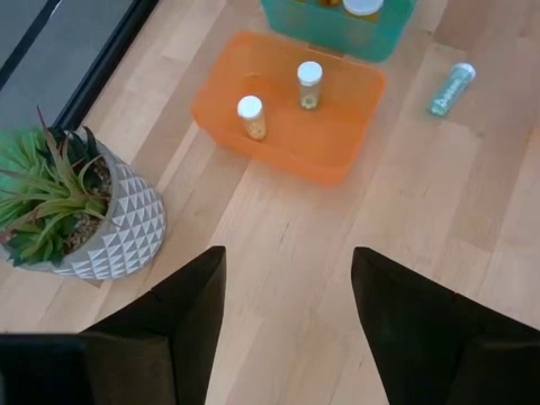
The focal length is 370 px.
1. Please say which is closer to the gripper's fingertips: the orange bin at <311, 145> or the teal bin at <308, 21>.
orange bin
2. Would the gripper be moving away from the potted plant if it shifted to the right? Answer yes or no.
yes
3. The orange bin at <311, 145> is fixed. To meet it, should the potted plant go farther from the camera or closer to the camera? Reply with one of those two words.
farther
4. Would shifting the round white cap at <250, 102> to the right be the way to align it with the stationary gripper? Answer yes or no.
yes
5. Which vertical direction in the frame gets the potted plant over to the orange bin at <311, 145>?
up
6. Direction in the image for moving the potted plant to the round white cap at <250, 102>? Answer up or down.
up
